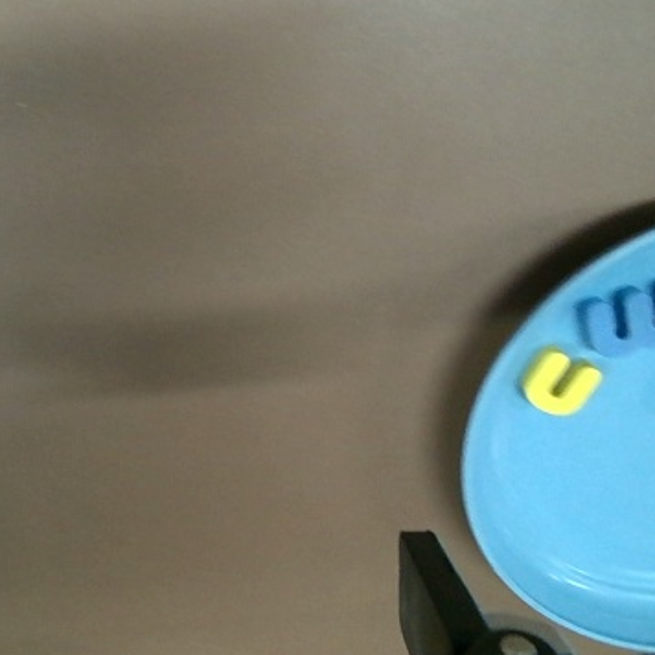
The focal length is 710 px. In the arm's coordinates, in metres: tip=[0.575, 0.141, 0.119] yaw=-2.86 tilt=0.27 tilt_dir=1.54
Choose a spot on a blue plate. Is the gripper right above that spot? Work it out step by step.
Blue plate: pixel (648, 510)
Going straight down, the gripper lands at: (232, 321)
Error right in the image ≈ 0.174 m
Error up in the image ≈ -0.083 m
Image right, in the arm's axes = (cos(yaw), sin(yaw)) = (cos(-2.86), sin(-2.86)) = (-0.961, -0.278)
Image up, in the arm's axes = (-sin(yaw), cos(yaw)) = (0.278, -0.961)
Move = error right × image right + error up × image up = 0.174 × (-0.961, -0.278) + (-0.083) × (0.278, -0.961) = (-0.190, 0.031) m
New position = tip + move = (0.575, 0.141) + (-0.190, 0.031) = (0.385, 0.172) m
Length of the move = √((-0.190)² + 0.031²) = 0.193 m
Lined up (within 0.02 m)? 0.193 ≥ 0.02, so no
